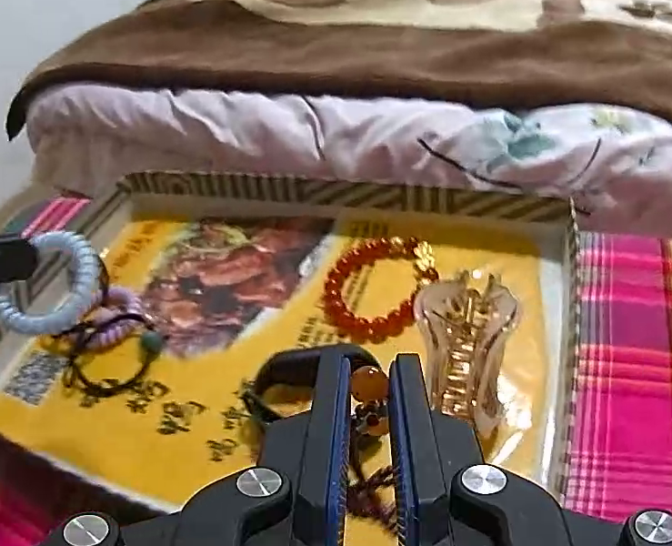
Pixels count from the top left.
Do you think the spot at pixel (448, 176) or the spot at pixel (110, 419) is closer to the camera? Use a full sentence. When the spot at pixel (448, 176) and the spot at pixel (110, 419) are compared by distance to the camera, the closer is the spot at pixel (110, 419).
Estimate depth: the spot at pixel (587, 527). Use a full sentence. Along the camera's viewing axis, the spot at pixel (587, 527) is 71 millimeters out.
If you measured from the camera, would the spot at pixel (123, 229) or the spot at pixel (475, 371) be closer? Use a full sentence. Of the spot at pixel (123, 229) and the spot at pixel (475, 371), the camera is closer to the spot at pixel (475, 371).
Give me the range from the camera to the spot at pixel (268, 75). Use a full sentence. From where the picture was taken, the spot at pixel (268, 75) is about 701 millimeters away.
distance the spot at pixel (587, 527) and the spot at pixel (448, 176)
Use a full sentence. The real-world distance between the spot at pixel (587, 527) and the spot at pixel (448, 176) is approximately 514 millimeters.
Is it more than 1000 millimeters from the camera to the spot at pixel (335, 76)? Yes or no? no
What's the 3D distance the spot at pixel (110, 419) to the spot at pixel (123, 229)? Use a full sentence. As the crow flies, the spot at pixel (110, 419) to the spot at pixel (123, 229) is 183 millimeters.
